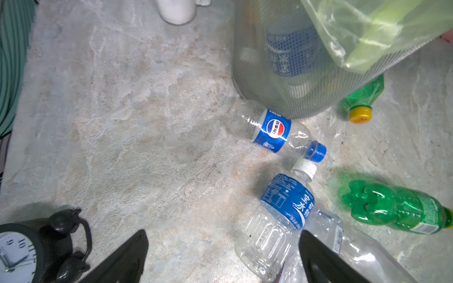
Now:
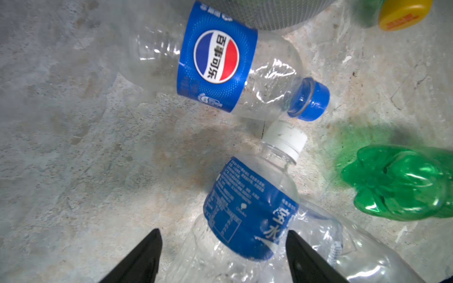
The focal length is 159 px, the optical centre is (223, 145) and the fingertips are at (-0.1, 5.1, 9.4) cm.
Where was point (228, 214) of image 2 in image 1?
[278, 195]
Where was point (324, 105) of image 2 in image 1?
[323, 154]
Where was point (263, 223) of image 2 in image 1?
[297, 200]
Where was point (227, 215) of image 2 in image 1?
[278, 196]
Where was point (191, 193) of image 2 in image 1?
[249, 197]
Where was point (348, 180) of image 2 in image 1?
[346, 202]
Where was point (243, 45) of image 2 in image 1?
[286, 125]
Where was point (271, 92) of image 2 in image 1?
[297, 144]
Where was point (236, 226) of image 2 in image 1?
[283, 200]
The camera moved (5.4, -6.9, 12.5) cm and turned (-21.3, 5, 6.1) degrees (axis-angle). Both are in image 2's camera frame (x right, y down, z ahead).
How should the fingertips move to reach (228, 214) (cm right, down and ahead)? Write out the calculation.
Match in image 1: (278, 195)
Lens distortion: small
Corrected for the turn = (278, 195) rotated by (21.3, -5, -6.1) degrees = (263, 129)
Shift in y = 129 − 214 = -85 px
Pixels from centre = 129 − 145 = -16 px
Depth = (focal length × move down − pixels from centre × move ahead) / shift = (159 × (-6.9) − (-16) × 12.5) / (-85) = (-1097.1 − (-200)) / (-85) = -897.1 / (-85) = 10.6 cm
Right of the camera ≈ 0.3 cm
Down from the camera ≈ 4.3 cm
From the fingertips = (right, down, depth) − fingertips = (0.3, 4.3, 10.6) − (-0.1, 5.1, 9.4) = (0.4, -0.8, 1.2) cm
Between the fingers? maybe
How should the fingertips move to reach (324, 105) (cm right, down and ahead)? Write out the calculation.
Match in image 1: (323, 154)
Lens distortion: small, but non-square pixels can throw off triangulation
Depth by eye ≈ 12.4 cm
Right of the camera ≈ 7.9 cm
Down from the camera ≈ -2.9 cm
From the fingertips = (right, down, depth) − fingertips = (7.9, -2.9, 12.4) − (-0.1, 5.1, 9.4) = (8.0, -8.0, 3.0) cm
Between the fingers? no
